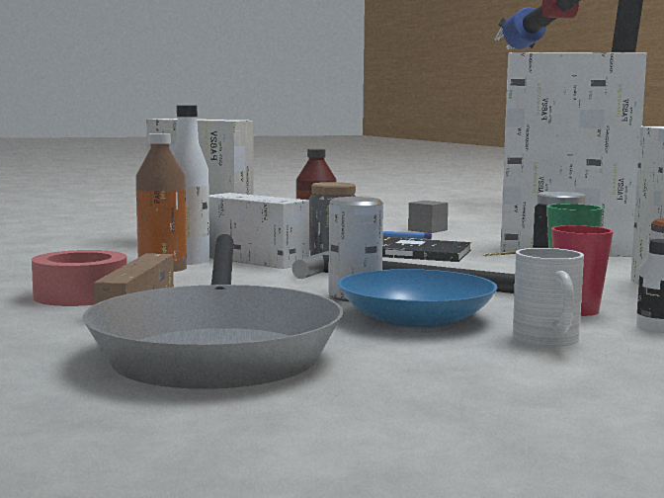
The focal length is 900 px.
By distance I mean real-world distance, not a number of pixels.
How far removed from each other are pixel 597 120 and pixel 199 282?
67.1 cm

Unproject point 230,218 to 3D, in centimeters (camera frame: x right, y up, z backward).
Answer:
(-15.1, 4.5, -135.1)

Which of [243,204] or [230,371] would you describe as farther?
[243,204]

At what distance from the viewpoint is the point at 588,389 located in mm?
767

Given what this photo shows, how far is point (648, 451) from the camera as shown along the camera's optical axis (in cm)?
63.2

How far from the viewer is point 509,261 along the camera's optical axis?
1.382 meters

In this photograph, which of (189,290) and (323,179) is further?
(323,179)

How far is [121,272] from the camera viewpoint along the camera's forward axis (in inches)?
40.95

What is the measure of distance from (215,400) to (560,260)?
372 mm

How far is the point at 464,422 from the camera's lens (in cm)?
68.7

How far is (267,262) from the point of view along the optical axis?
1.319m

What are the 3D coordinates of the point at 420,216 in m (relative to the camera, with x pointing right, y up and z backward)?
(0.164, 0.060, -1.676)

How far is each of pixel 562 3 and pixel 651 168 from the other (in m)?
0.711

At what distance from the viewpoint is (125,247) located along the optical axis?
4.847 feet

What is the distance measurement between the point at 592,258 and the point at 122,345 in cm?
53.9

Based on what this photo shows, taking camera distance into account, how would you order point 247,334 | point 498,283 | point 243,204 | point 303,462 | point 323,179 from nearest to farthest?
point 303,462
point 247,334
point 498,283
point 243,204
point 323,179

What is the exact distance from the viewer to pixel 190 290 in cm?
95.6
